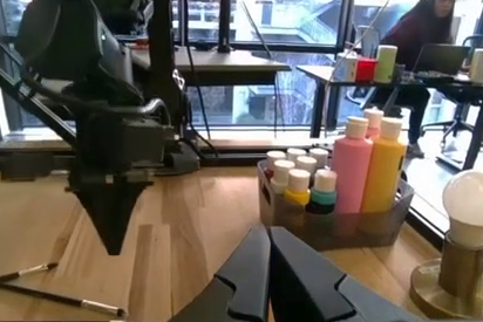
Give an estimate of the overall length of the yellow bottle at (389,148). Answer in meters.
0.127 m

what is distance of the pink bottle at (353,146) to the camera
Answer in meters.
0.485 m

